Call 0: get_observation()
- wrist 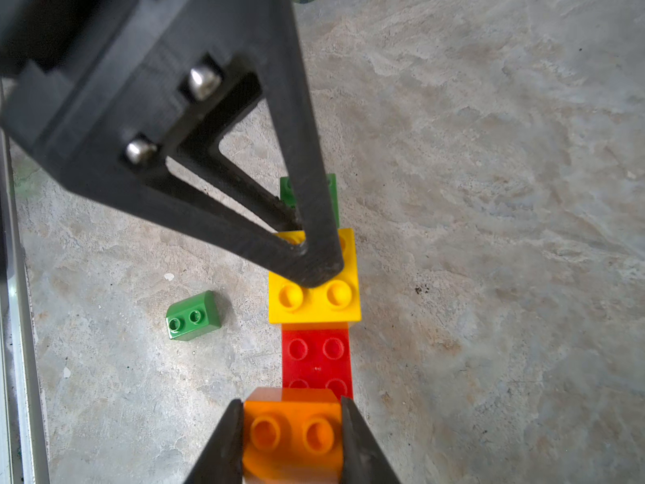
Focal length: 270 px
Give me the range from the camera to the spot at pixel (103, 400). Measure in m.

0.193

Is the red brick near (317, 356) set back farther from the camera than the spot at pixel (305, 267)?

yep

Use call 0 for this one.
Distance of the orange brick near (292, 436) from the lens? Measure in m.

0.075

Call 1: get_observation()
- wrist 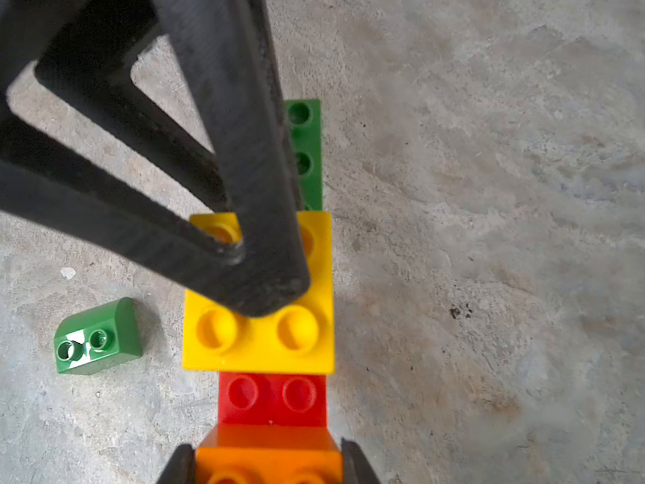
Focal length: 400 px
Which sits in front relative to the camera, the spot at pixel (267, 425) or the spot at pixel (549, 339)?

spot at pixel (267, 425)

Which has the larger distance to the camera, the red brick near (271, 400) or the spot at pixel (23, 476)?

spot at pixel (23, 476)

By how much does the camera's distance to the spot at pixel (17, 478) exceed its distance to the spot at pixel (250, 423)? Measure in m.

0.097

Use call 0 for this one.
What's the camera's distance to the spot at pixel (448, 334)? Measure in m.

0.228

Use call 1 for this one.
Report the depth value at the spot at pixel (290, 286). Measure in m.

0.081

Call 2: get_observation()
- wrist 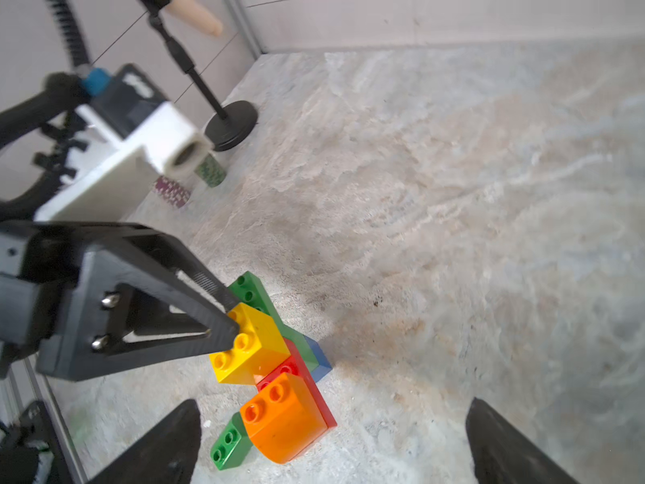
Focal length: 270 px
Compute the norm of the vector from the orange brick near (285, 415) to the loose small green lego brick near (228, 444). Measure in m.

0.146

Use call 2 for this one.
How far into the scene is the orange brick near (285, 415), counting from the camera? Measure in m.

0.142

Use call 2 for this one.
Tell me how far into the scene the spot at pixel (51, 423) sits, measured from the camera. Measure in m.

0.371

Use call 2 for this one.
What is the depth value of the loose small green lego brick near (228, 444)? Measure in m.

0.241

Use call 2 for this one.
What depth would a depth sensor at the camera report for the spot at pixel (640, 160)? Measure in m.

0.257

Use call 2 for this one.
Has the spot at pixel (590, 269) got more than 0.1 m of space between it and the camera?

yep

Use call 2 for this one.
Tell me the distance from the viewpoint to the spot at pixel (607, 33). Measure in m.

0.337

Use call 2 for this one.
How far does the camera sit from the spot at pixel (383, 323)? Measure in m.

0.272

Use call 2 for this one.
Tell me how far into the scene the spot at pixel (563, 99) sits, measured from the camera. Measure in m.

0.321

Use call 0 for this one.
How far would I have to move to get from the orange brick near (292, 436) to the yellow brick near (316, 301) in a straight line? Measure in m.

0.039

